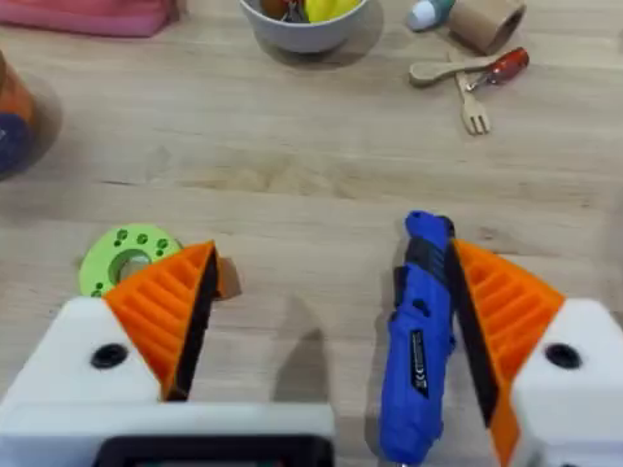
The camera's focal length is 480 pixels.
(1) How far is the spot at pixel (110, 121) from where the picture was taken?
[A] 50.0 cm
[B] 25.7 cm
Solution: A
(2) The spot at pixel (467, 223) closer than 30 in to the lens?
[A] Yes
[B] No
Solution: A
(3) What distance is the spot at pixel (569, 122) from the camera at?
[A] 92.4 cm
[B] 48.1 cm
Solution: B
